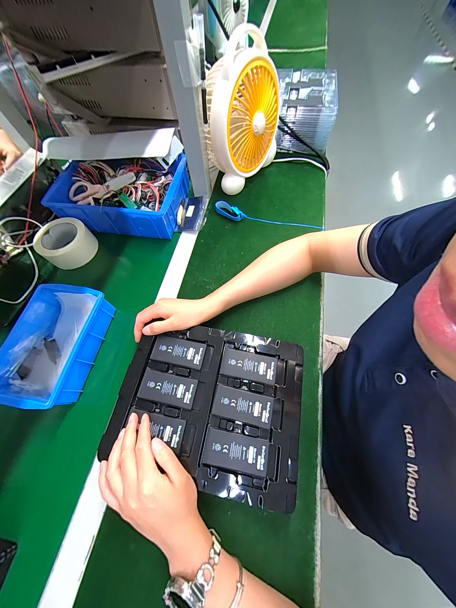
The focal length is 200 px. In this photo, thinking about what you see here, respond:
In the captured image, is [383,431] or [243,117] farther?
[243,117]

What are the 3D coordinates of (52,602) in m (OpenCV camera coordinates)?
(-0.222, 0.377, 0.258)

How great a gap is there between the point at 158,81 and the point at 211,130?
15.0 centimetres

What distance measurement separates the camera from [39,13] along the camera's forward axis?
36.4 centimetres

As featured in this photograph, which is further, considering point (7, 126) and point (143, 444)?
point (7, 126)

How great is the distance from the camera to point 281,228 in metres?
0.49

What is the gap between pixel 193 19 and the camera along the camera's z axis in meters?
0.29

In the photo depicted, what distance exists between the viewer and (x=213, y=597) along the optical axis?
224 mm

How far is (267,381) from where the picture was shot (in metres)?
0.32

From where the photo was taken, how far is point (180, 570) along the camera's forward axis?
0.23 meters

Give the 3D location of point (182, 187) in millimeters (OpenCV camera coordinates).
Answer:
(-119, -306, 534)

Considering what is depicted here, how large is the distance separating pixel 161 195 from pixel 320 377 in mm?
555

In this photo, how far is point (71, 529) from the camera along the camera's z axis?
0.944 feet

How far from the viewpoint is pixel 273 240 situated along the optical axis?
482 millimetres

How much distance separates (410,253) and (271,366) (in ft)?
0.78

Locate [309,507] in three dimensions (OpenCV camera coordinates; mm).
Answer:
(114, 283, 284)

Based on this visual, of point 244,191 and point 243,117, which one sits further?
point 244,191

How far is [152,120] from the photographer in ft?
1.62

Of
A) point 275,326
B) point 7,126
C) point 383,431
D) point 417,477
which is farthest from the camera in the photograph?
point 7,126

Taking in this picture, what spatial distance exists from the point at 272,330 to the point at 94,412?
0.39 m

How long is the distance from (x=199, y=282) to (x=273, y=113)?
445mm

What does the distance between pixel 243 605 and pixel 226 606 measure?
0.067ft

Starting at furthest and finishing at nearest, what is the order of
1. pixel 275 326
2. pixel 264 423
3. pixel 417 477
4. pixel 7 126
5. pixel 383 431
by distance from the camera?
1. pixel 7 126
2. pixel 275 326
3. pixel 264 423
4. pixel 383 431
5. pixel 417 477
